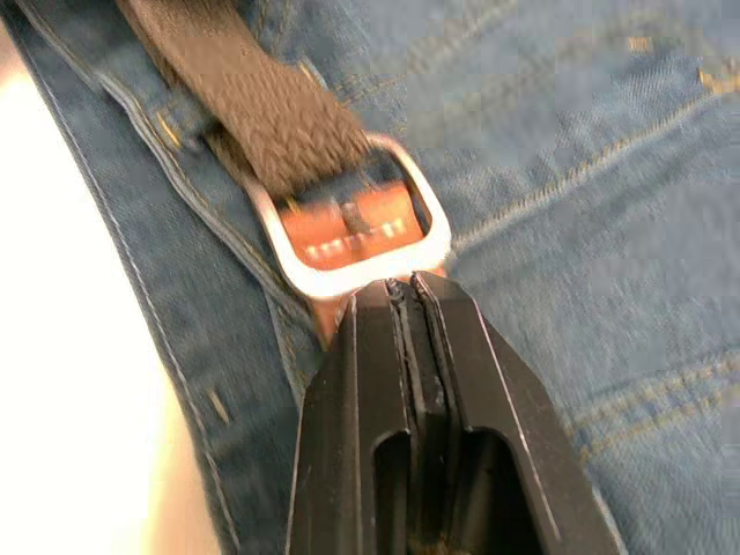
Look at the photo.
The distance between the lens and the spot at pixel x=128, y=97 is 13.5 cm.
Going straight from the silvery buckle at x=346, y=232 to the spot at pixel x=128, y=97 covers 8.4 cm.
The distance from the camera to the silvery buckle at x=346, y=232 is 10.6 cm.
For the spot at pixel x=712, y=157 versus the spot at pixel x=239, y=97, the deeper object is the spot at pixel x=712, y=157.
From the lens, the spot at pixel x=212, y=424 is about 10.5 cm away.
